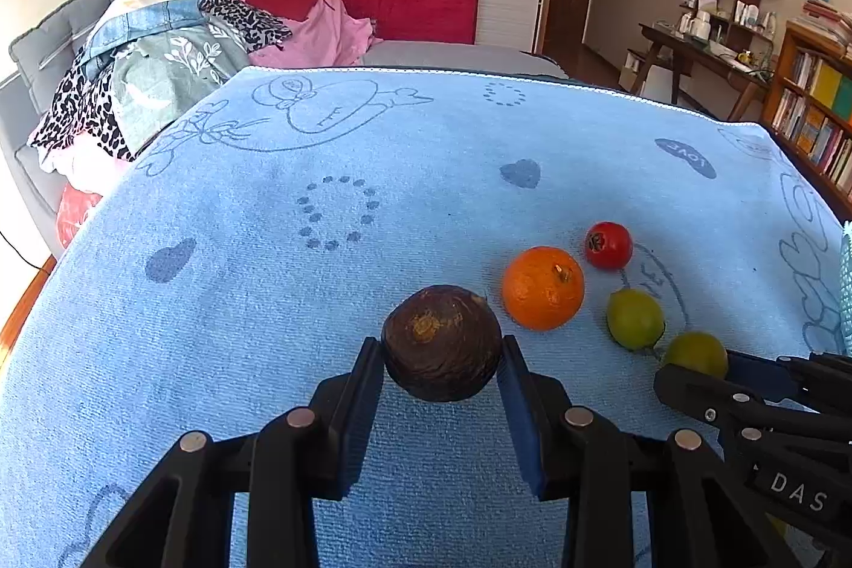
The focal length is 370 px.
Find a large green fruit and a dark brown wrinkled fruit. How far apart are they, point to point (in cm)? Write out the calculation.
Large green fruit: pixel (694, 353), depth ≈ 13.3 cm
Dark brown wrinkled fruit: pixel (442, 342), depth ≈ 11.1 cm
Offset in the image plane ≈ 11.4 cm
Depth offset = 13.3 − 11.1 = 2.2 cm
Total distance = √(offset in the image plane² + depth offset²) = √(11.4² + 2.2²) = 11.6 cm
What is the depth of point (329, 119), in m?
0.293
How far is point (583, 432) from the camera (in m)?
0.071
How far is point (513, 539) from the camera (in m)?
0.104
